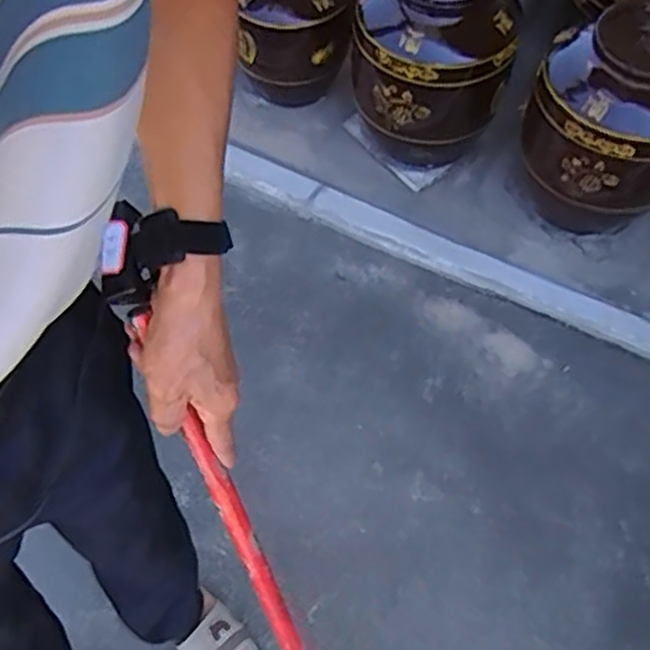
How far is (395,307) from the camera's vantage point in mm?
1560

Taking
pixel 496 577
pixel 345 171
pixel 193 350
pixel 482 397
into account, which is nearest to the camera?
pixel 193 350

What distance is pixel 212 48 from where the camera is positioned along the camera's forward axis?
1.465 feet

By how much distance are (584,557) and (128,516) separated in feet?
2.926

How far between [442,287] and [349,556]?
2.047 feet

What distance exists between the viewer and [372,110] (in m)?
1.642

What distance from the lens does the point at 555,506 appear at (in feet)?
4.363

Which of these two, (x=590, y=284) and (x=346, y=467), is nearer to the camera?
(x=346, y=467)

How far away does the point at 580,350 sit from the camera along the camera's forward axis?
150.3cm

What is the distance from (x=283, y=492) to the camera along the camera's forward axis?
51.84 inches

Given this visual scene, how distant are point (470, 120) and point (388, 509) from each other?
87.6cm

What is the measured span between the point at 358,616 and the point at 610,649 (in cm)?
43.4

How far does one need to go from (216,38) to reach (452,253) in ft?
4.010

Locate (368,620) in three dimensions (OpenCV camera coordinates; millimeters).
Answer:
(75, 507, 1205)

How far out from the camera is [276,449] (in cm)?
135.9

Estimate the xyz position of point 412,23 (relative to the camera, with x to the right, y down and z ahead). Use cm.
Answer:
(17.5, -59.8, 147.0)

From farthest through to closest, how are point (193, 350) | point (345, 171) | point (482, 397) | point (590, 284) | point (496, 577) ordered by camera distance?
point (345, 171) → point (590, 284) → point (482, 397) → point (496, 577) → point (193, 350)

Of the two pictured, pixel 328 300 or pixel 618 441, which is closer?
pixel 618 441

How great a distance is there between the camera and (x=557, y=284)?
1571 millimetres

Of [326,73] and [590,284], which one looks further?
[326,73]

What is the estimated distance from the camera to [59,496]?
0.662 metres

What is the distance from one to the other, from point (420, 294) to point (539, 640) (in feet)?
2.385

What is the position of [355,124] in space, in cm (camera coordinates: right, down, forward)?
(7.5, -49.4, 181.2)
